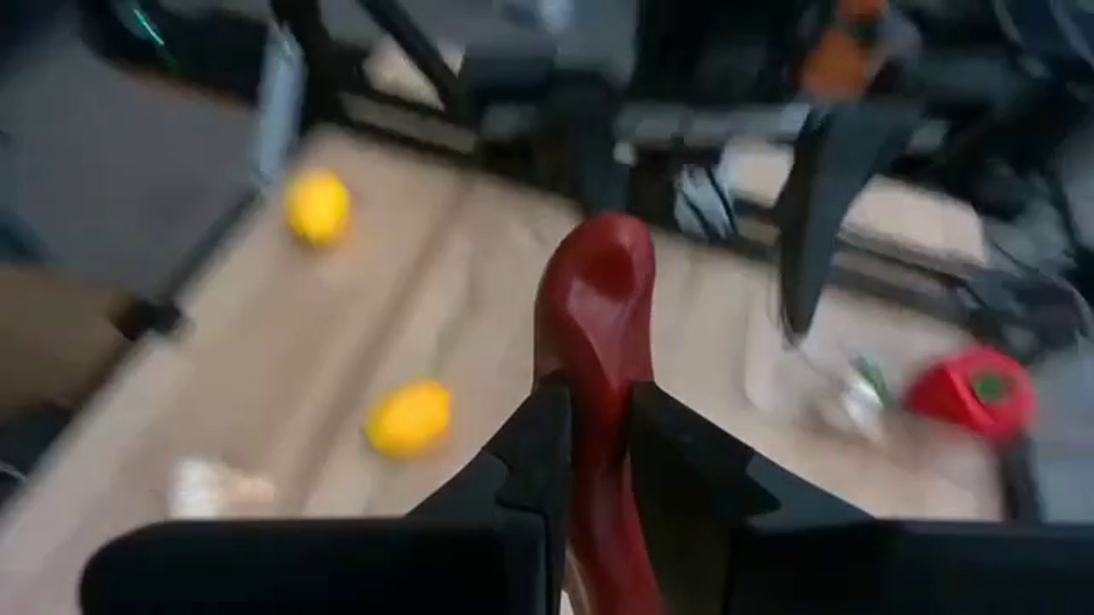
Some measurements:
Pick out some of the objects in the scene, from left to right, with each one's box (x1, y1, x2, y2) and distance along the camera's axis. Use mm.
- yellow lemon: [287, 171, 350, 246]; 496 mm
- yellow lemon: [364, 381, 451, 460]; 394 mm

